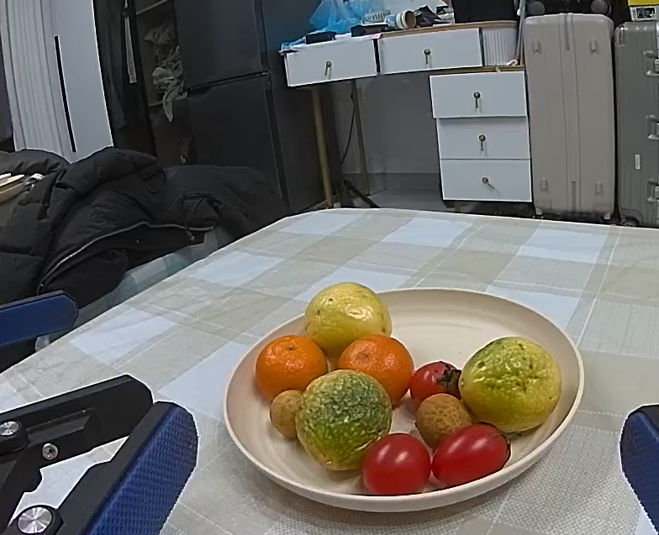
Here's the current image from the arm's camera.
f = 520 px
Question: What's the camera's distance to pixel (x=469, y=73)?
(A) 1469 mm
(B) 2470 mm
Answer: (A)

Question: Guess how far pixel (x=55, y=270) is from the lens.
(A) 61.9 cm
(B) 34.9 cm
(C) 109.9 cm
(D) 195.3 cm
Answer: (A)

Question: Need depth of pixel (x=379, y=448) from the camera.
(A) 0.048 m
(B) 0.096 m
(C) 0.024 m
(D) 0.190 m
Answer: (D)

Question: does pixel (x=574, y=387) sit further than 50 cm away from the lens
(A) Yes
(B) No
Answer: (B)

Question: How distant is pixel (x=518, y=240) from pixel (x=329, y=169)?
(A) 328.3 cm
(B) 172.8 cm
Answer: (B)

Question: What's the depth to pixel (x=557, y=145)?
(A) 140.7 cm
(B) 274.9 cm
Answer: (A)

